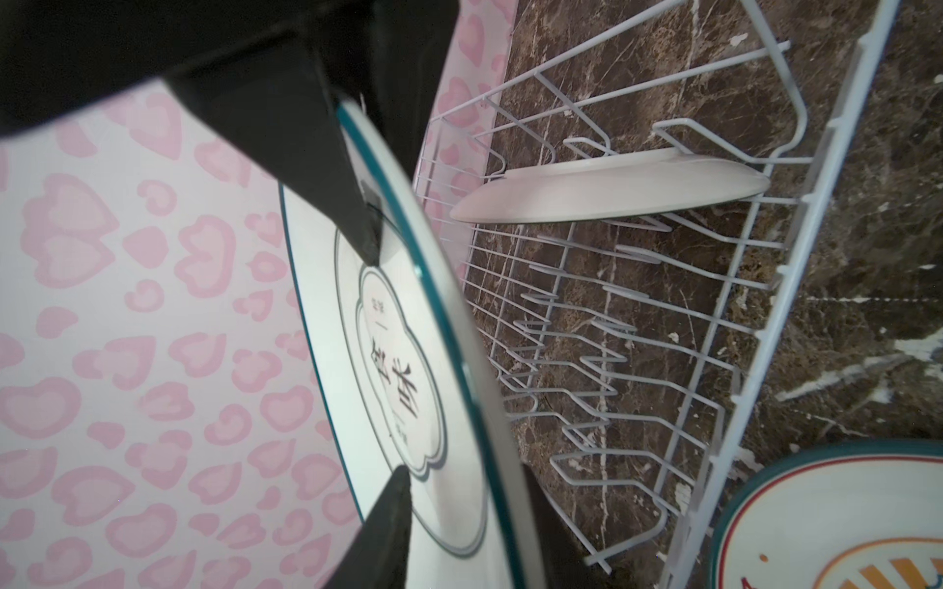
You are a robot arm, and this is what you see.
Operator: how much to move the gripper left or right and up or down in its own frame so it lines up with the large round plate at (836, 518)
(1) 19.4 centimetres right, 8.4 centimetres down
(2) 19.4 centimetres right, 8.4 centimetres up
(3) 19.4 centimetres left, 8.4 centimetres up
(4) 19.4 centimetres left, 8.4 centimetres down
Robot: 1
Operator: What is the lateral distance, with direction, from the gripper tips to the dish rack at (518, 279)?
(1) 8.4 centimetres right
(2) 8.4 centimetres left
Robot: 1
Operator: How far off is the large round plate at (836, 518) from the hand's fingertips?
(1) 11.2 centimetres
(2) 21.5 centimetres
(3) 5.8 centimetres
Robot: 2
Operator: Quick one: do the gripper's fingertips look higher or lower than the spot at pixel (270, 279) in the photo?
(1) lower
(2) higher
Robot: 1
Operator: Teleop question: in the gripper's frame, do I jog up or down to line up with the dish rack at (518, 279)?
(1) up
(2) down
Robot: 2
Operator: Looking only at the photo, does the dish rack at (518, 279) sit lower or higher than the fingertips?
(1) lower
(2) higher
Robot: 2
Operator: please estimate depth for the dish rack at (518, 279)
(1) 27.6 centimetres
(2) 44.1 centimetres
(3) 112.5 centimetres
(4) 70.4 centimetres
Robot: 2
